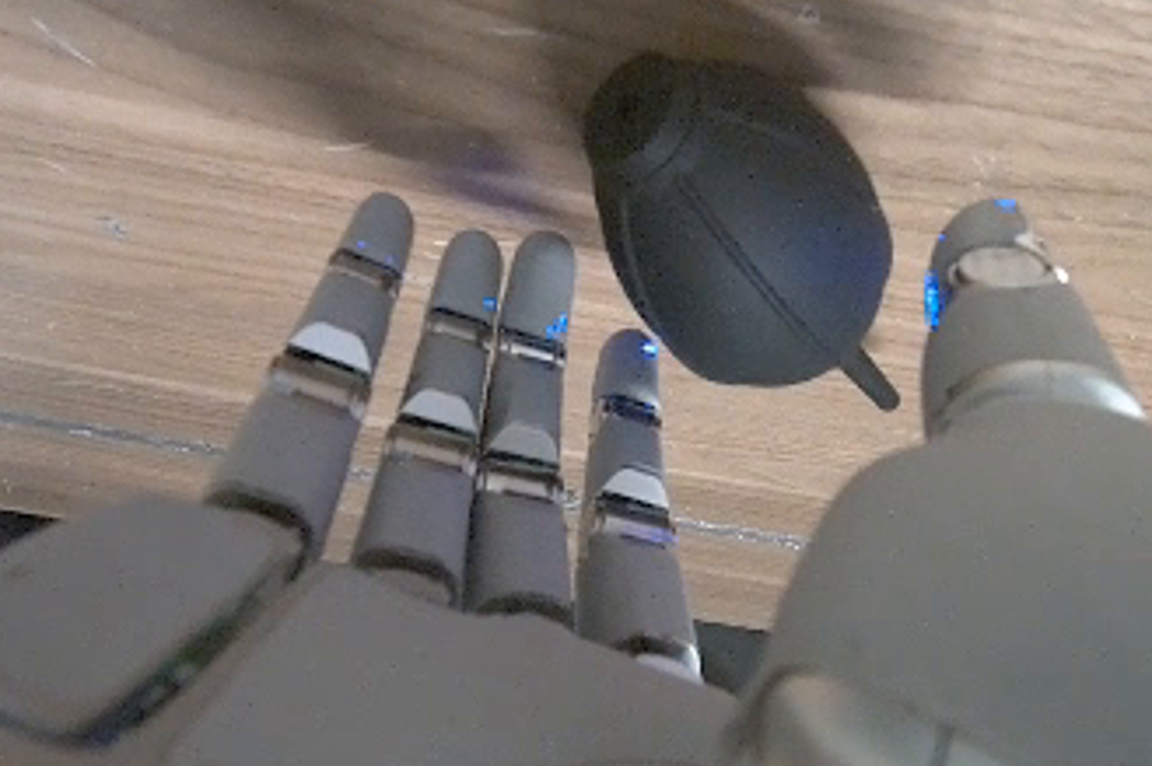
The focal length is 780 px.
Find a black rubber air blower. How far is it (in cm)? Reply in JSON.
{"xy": [744, 215], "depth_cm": 13.4}
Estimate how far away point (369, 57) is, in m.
0.167
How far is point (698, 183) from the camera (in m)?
0.131
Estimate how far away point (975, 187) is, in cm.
17.9
